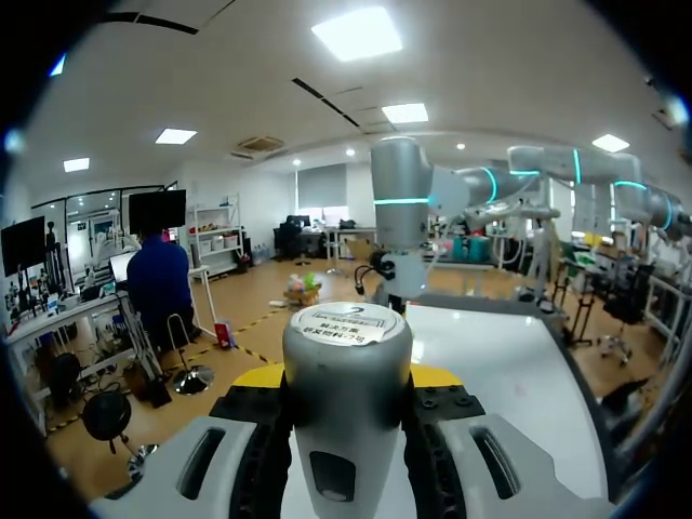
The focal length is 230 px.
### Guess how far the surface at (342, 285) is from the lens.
3596 mm

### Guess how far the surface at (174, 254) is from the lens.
1069 mm

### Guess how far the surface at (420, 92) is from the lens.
2071 mm

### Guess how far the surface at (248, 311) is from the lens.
2592 mm

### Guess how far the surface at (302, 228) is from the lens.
5630 mm

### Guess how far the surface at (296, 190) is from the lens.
5839 mm

